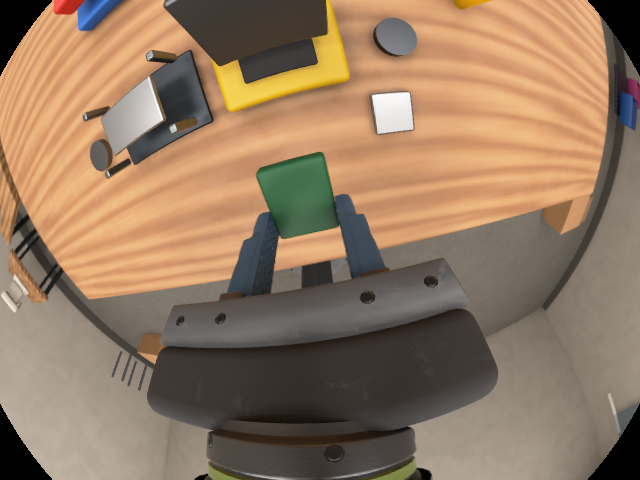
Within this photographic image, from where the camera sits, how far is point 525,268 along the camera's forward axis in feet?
5.863

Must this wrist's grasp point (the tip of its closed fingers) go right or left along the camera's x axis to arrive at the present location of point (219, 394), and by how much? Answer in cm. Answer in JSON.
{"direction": "left", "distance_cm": 1.7}

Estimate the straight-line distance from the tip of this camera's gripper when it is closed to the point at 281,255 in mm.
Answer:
224

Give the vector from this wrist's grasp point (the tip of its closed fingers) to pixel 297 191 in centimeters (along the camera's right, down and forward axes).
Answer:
(-0.4, -1.3, -1.8)

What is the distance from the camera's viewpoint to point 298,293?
0.228 ft

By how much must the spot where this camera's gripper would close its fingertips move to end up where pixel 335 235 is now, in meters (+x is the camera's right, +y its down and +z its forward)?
(0.035, 0.011, 0.192)

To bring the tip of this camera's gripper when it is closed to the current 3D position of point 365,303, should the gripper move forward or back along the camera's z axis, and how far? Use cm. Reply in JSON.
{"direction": "back", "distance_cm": 9.2}

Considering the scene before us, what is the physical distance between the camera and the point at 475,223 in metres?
0.345

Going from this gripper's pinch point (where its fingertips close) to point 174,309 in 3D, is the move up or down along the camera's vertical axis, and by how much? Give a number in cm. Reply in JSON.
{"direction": "down", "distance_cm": 4.7}

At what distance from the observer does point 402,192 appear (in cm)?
30.3

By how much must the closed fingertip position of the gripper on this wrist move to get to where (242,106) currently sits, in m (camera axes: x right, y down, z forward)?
(-0.073, -0.126, 0.040)

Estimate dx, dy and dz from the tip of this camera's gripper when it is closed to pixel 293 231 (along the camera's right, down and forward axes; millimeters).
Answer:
(-9, 12, 0)

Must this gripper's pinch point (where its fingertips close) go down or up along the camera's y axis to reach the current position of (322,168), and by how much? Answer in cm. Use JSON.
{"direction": "up", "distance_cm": 2.5}

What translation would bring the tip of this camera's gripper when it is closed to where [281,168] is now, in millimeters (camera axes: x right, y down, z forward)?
(-13, -25, -28)

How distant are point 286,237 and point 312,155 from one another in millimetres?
62

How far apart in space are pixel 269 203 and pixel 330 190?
0.041 m

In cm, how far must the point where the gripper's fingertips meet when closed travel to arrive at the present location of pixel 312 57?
16.2

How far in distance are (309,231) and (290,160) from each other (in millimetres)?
52

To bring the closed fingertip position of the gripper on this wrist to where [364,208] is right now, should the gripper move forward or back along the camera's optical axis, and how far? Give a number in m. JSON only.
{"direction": "forward", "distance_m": 0.165}

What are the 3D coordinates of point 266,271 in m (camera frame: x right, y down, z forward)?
(-0.029, 0.017, 0.115)
